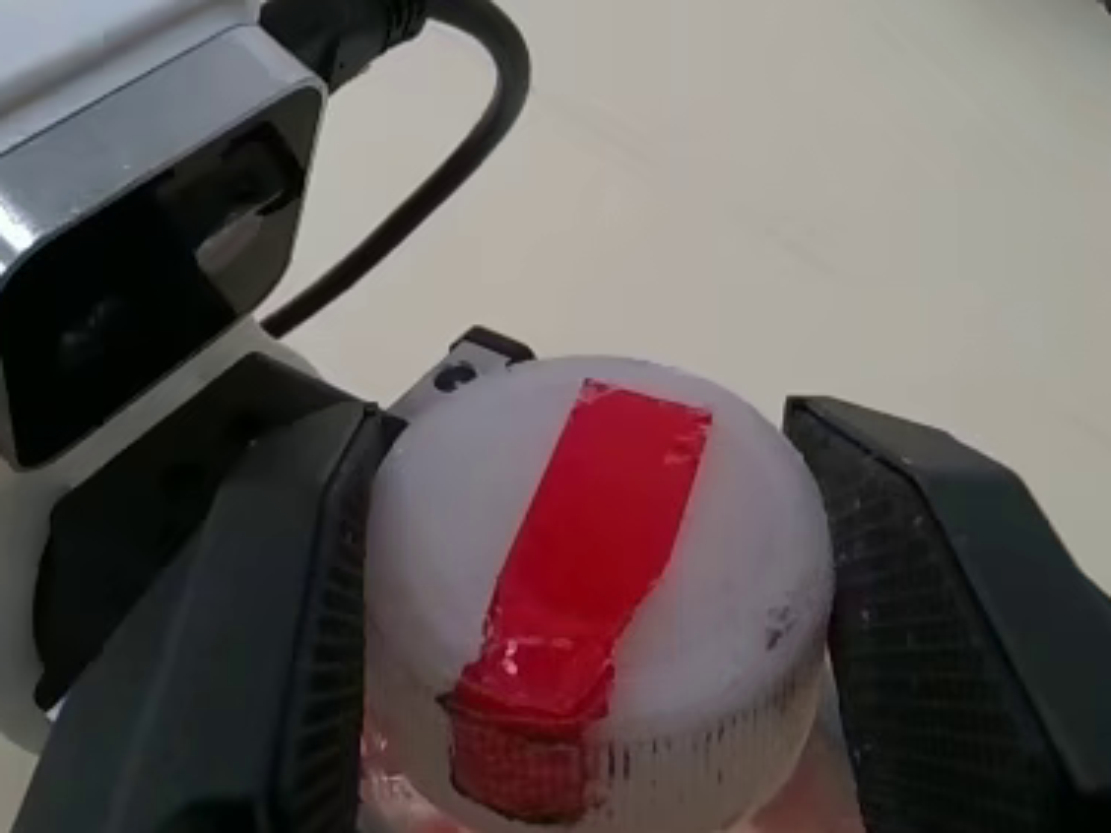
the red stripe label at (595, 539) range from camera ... 8.6 cm
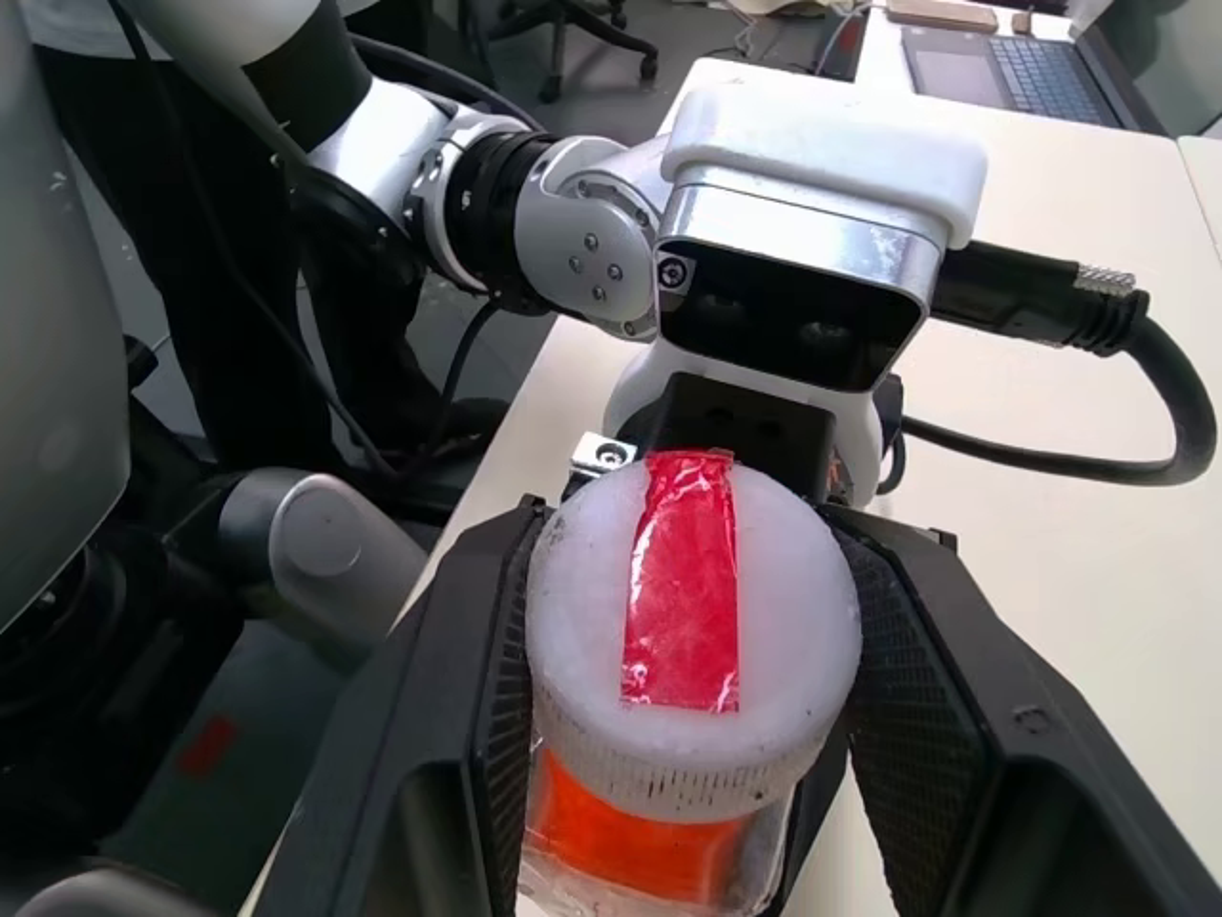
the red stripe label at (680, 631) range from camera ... 7.6 cm
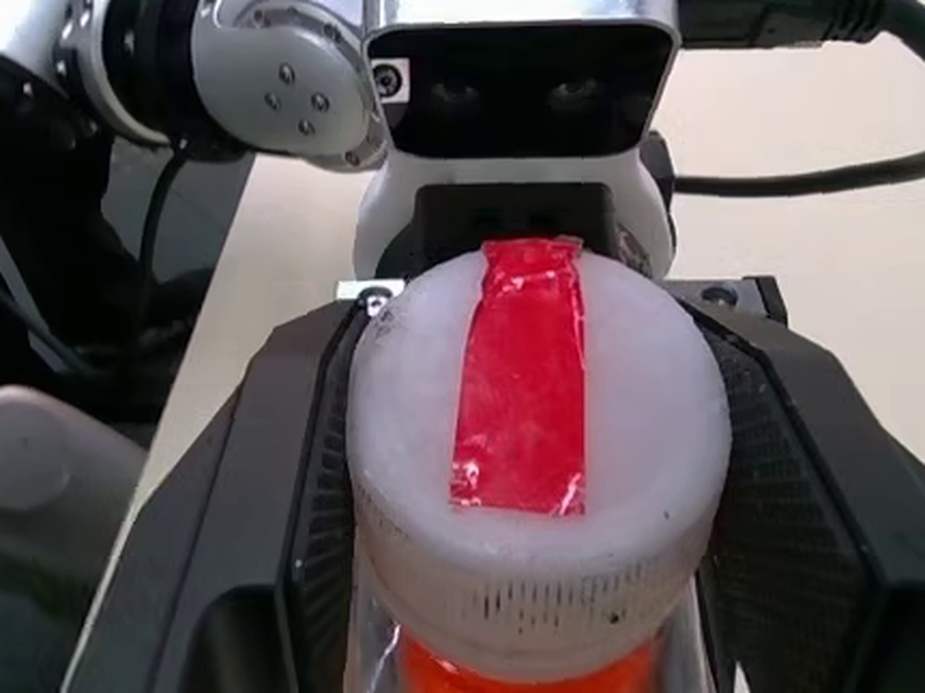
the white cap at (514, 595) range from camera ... 6.9 cm
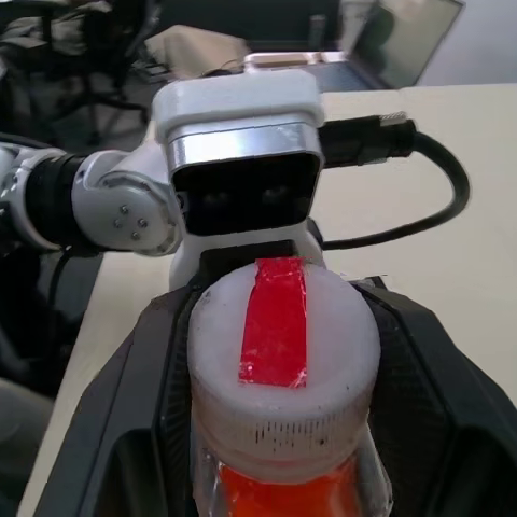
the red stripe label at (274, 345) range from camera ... 7.3 cm
